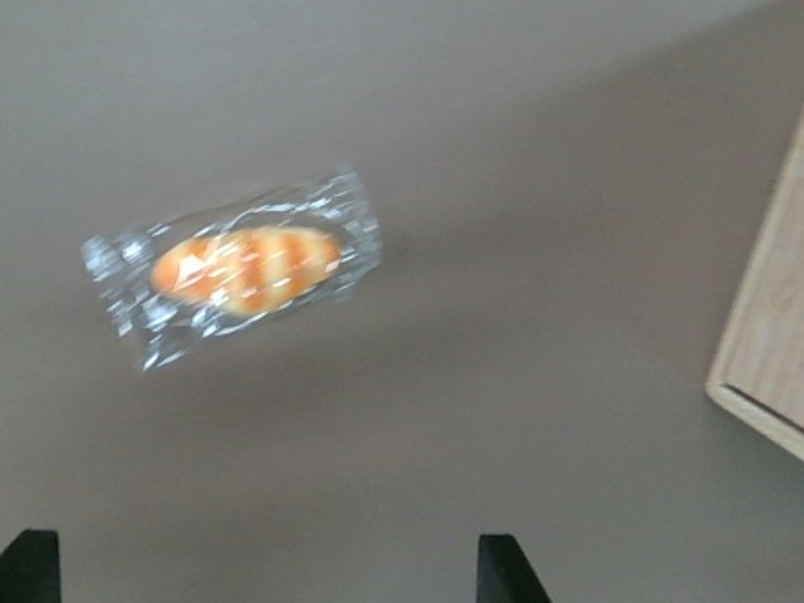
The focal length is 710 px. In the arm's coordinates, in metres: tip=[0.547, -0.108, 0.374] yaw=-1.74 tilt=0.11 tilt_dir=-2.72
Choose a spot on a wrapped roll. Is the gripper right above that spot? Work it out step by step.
Wrapped roll: pixel (239, 268)
Going straight down, the gripper lands at: (266, 237)
Offset right in the image ≈ -0.018 m
Offset up in the image ≈ -0.018 m
Image right, in the arm's axes = (cos(yaw), sin(yaw)) = (cos(-1.74), sin(-1.74)) = (-0.168, -0.986)
Image up, in the arm's axes = (-sin(yaw), cos(yaw)) = (0.986, -0.168)
Move = offset right · image right + offset up · image up = -0.018 · (-0.168, -0.986) + (-0.018) · (0.986, -0.168) = (-0.015, 0.021) m
New position = tip + move = (0.547, -0.108) + (-0.015, 0.021) = (0.532, -0.087) m
Length of the move = √((-0.015)² + 0.021²) = 0.026 m
Lined up (within 0.02 m)? 0.026 ≥ 0.02, so no
